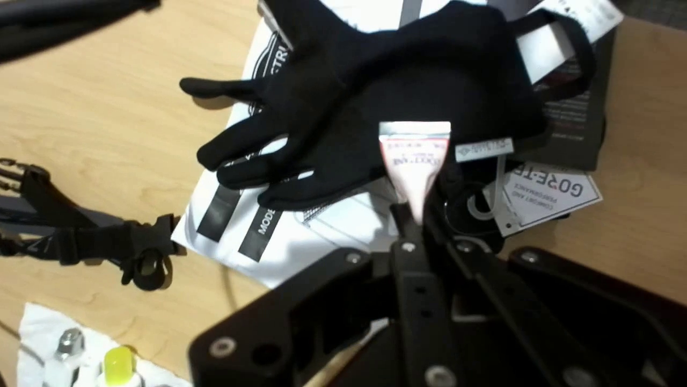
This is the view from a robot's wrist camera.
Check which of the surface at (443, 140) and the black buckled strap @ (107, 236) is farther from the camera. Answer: the black buckled strap @ (107, 236)
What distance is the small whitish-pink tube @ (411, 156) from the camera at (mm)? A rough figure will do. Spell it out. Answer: one hundred sixty-five millimetres
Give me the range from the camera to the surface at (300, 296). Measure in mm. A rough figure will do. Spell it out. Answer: one hundred two millimetres
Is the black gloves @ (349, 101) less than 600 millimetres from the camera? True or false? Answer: true
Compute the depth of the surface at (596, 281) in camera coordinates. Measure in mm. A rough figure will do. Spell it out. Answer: one hundred ten millimetres
